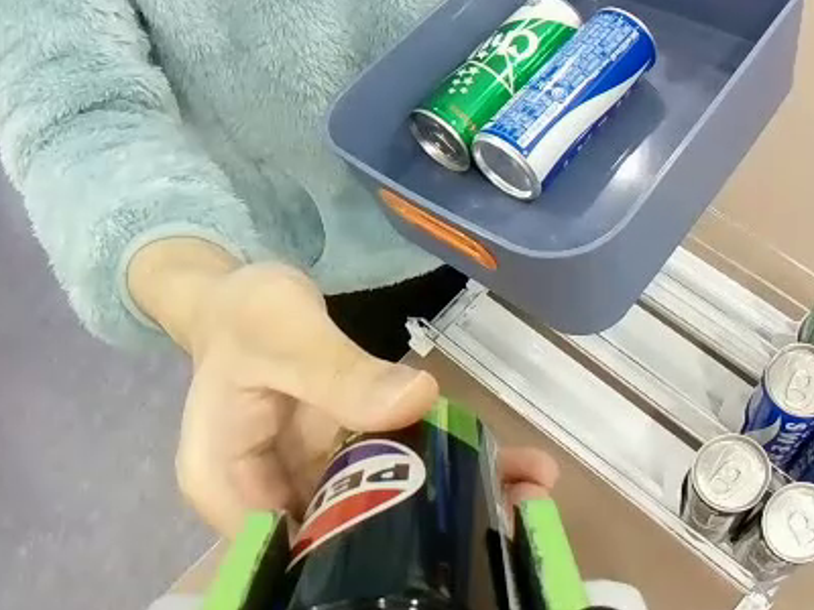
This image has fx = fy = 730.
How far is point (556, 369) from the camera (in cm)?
61.9
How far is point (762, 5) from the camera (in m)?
0.408
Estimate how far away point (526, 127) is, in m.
0.401
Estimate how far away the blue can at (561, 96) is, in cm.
44.4
